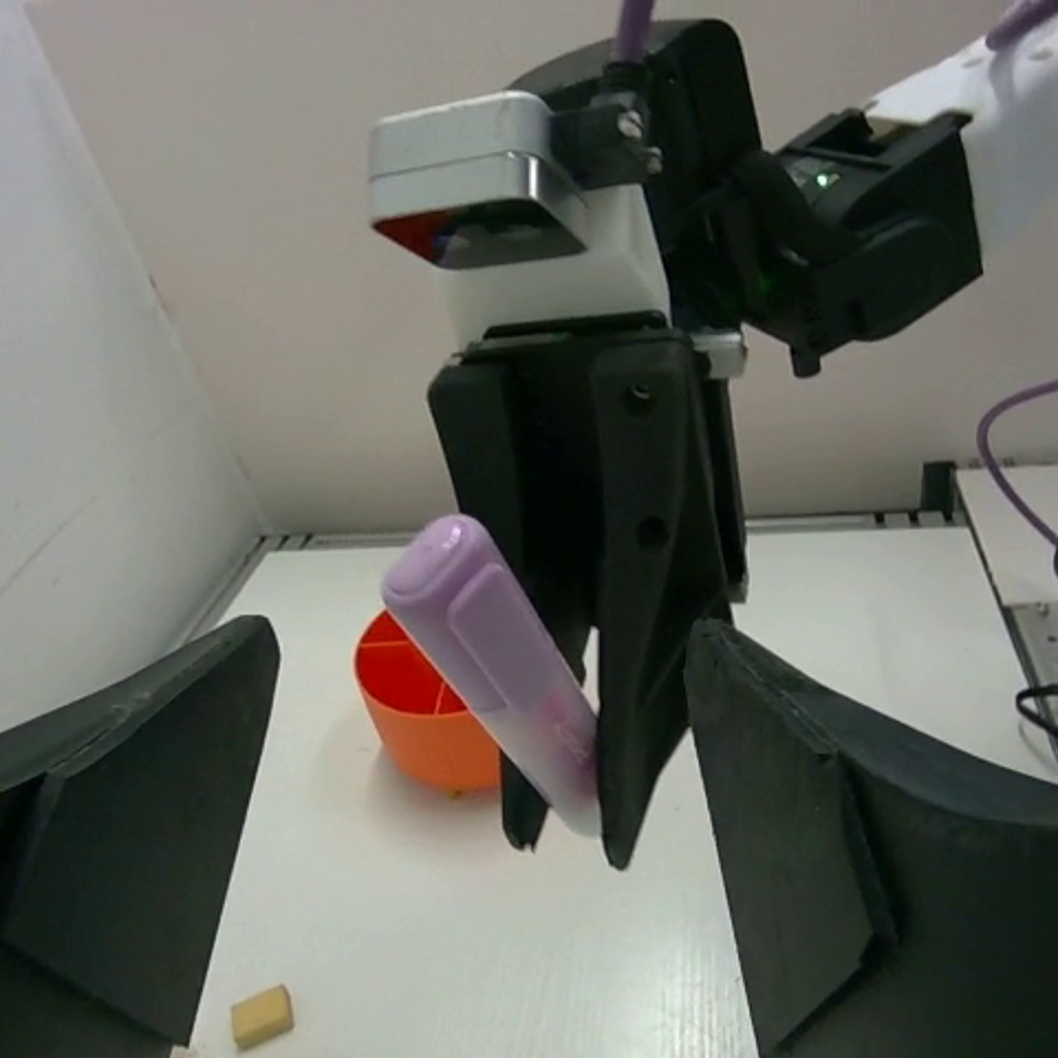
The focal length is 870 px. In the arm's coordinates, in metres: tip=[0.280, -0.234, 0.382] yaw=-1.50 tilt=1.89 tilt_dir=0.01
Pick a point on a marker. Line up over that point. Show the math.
Marker: pixel (499, 662)
Spot straight below the gripper: below the image
Gap right in the image: about 0.000 m
Gap up in the image: about 0.013 m
Image right, in the arm's axes = (cos(yaw), sin(yaw)) = (cos(-1.50), sin(-1.50)) = (0.071, -0.997)
Image up, in the arm's axes = (-sin(yaw), cos(yaw)) = (0.997, 0.071)
Move = gap right * image right + gap up * image up = 0.000 * (0.071, -0.997) + 0.013 * (0.997, 0.071) = (0.013, 0.001) m
Target = tip + move = (0.280, -0.234) + (0.013, 0.001) = (0.293, -0.233) m
Length of the move = sqrt(0.013^2 + 0.001^2) = 0.013 m
Already lined up (within 0.02 m)? 0.013 < 0.02, so yes
